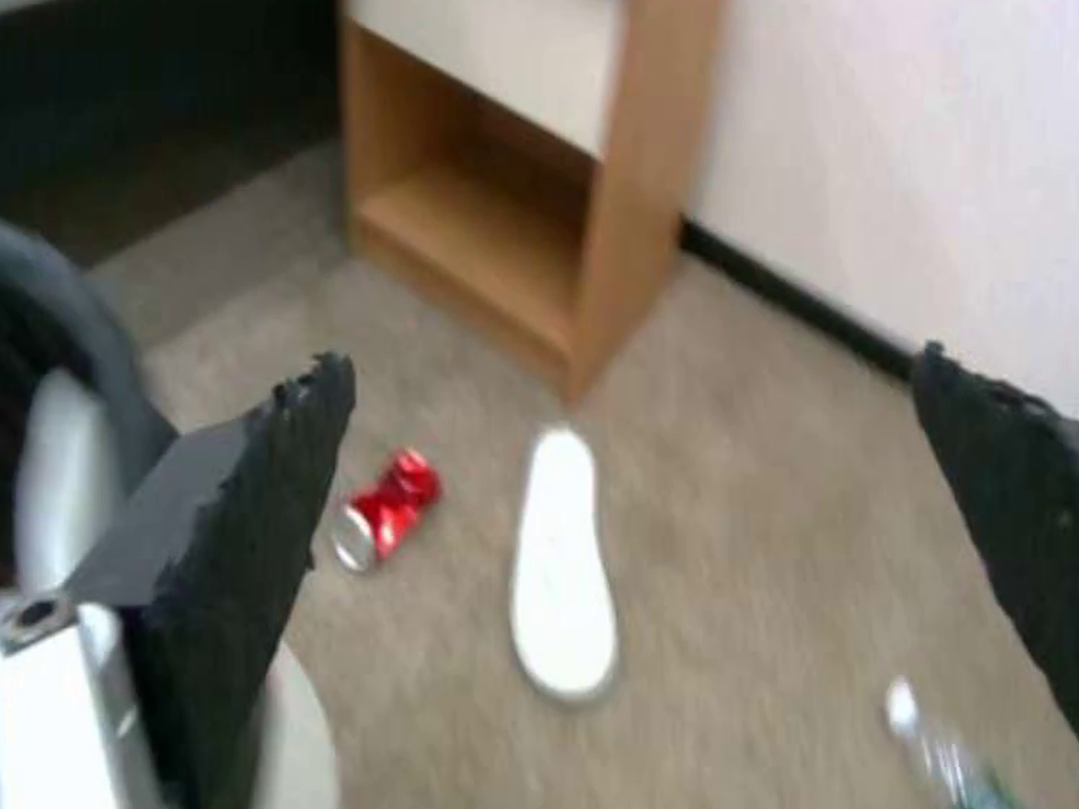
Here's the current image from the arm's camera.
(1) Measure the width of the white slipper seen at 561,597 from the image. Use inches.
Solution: 3.9in.
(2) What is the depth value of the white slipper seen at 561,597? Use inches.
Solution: 28.9in.
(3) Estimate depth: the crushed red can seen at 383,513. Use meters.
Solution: 0.750m.
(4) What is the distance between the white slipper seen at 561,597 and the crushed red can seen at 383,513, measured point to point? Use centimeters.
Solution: 20.1cm.
